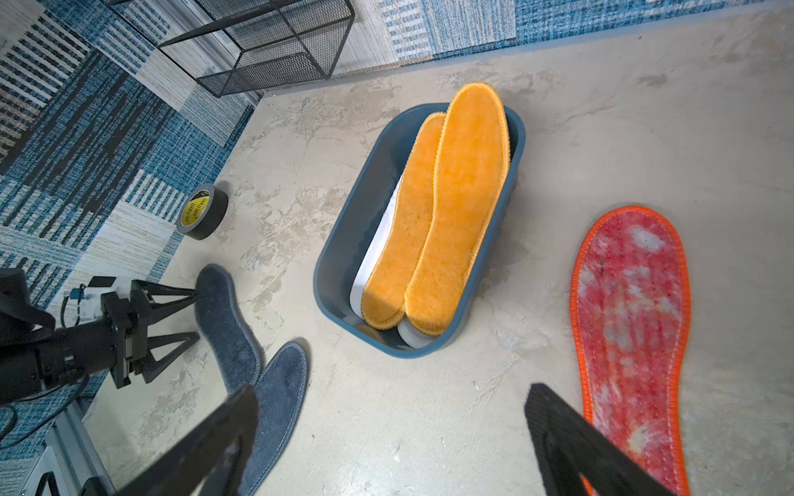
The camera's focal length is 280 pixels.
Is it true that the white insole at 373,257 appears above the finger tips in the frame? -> Yes.
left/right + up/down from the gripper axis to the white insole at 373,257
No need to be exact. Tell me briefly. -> Shift 25mm to the left and 72mm down.
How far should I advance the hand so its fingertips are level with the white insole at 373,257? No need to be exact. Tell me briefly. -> 229mm from the fingertips.
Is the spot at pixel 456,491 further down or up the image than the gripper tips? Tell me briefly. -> The spot at pixel 456,491 is further down in the image.
